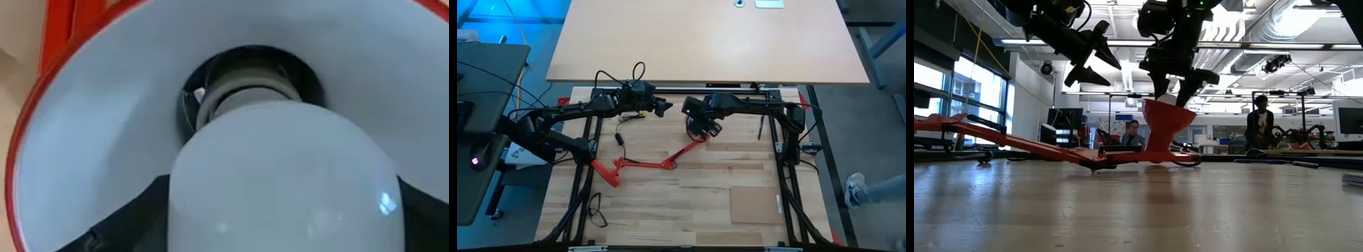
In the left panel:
Gripper needs to face the dark socket at pixel 253,82. What's the shift across and up/down?
Answer: Translate 0.3 in to the left and 1.0 in up.
How close are the fingertips to the white lightbulb at pixel 281,211, distance-wise?
Answer: Approximately 1.0 in.
How far must the end effector move forward until its tips are level with the dark socket at pixel 253,82?
Answer: Approx. 0.8 in.
